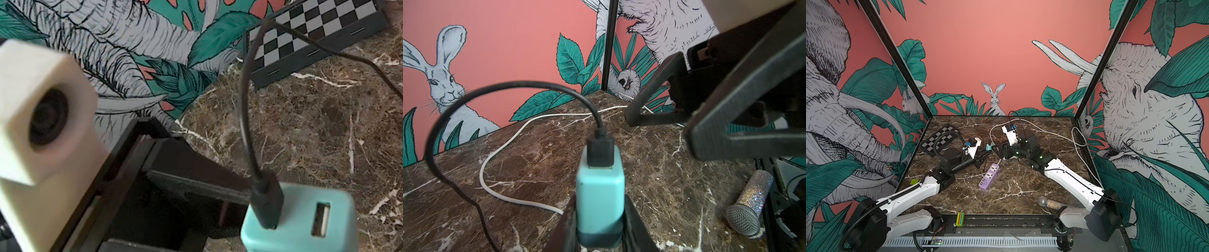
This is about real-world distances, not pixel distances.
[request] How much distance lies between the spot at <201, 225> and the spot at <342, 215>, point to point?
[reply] Close to 4 inches.
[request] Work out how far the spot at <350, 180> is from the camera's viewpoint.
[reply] About 15 inches.
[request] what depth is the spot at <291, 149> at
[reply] Maybe 19 inches.
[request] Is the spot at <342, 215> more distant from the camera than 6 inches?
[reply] No.
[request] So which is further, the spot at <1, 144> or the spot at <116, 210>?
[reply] The spot at <116, 210> sits farther back.
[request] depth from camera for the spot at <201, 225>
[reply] Around 8 inches.
